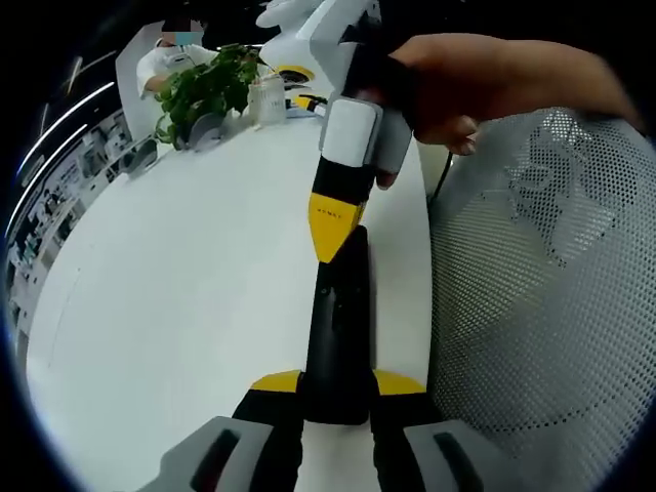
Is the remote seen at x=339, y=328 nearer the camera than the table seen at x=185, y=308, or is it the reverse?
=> the remote
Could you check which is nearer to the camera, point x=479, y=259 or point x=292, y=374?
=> point x=292, y=374
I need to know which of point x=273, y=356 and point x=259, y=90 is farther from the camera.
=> point x=259, y=90
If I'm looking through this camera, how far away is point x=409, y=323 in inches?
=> approx. 5.5 inches
